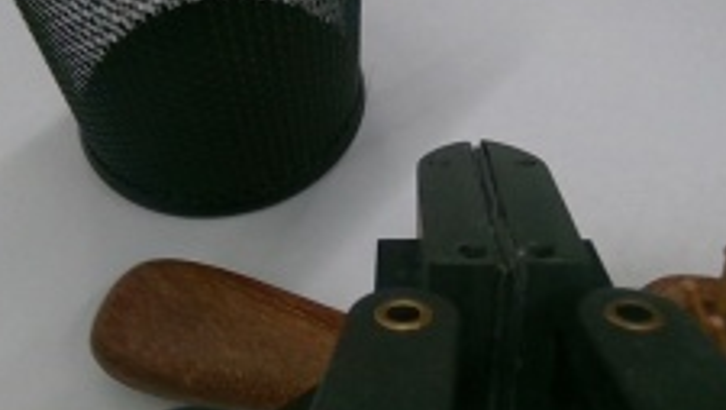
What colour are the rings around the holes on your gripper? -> Brass or gold.
The handle seen at 204,334 or point 575,182: which one is farther away from the camera? Answer in a sentence. -> It's point 575,182.
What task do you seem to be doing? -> Unclear; perhaps picking up the wooden object.
which is deeper point 679,150 or point 585,4
Tell me briefly. -> Farther: point 585,4
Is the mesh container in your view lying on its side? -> No, it's standing upright.
what depth is point 185,295 at
Use metres. Answer in a sentence. -> It's roughly 0.157 m from the lens.
